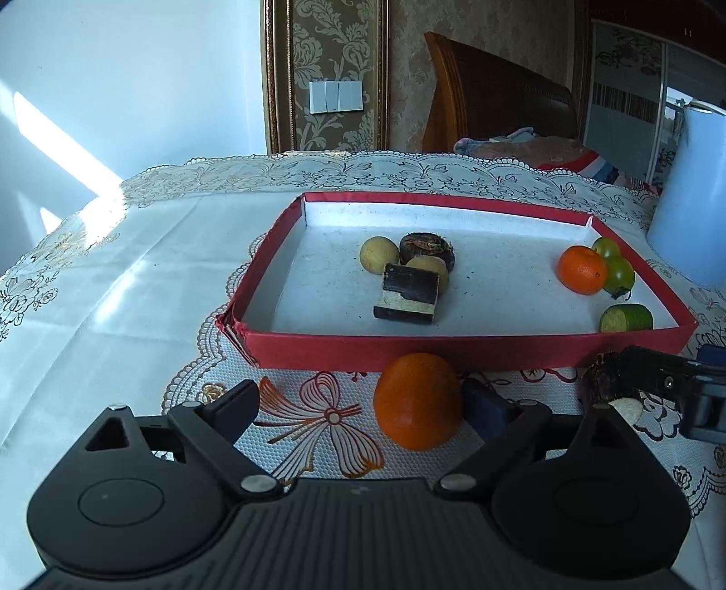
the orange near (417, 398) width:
3.5 cm
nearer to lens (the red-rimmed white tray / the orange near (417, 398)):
the orange
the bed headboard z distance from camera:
112.0 cm
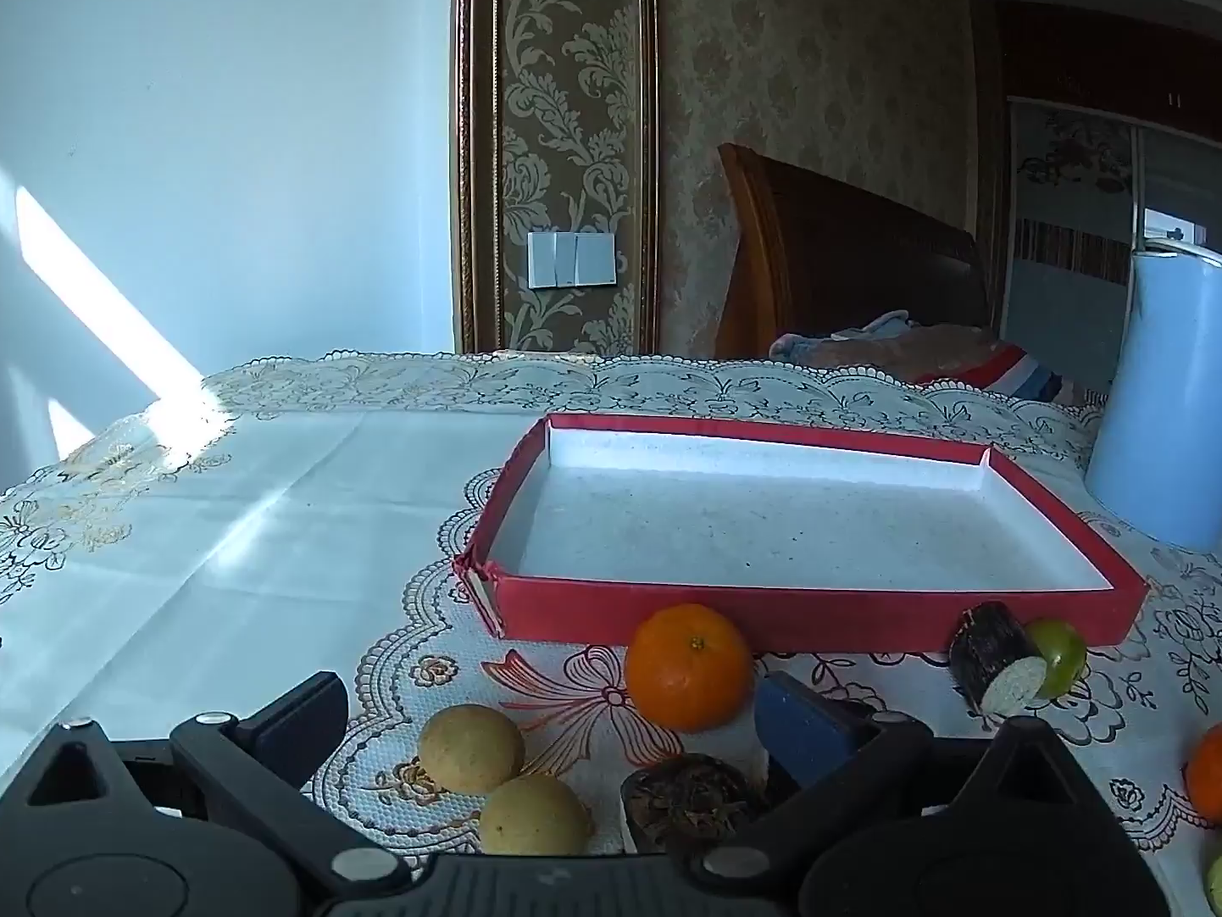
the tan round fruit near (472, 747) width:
3.1 cm
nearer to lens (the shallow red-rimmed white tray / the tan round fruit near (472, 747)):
the tan round fruit
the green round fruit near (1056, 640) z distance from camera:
19.3 cm
